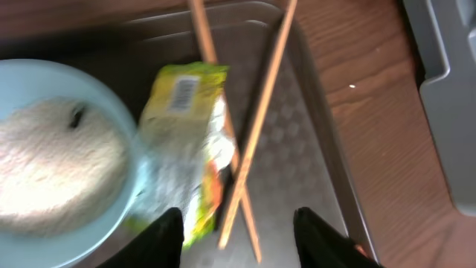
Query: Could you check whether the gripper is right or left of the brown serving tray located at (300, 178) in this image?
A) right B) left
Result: B) left
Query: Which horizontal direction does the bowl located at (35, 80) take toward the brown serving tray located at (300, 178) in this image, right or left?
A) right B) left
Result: A) right
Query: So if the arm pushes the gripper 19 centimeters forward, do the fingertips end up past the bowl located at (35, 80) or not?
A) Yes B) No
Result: A) Yes
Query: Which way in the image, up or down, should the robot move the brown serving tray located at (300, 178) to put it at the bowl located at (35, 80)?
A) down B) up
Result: B) up
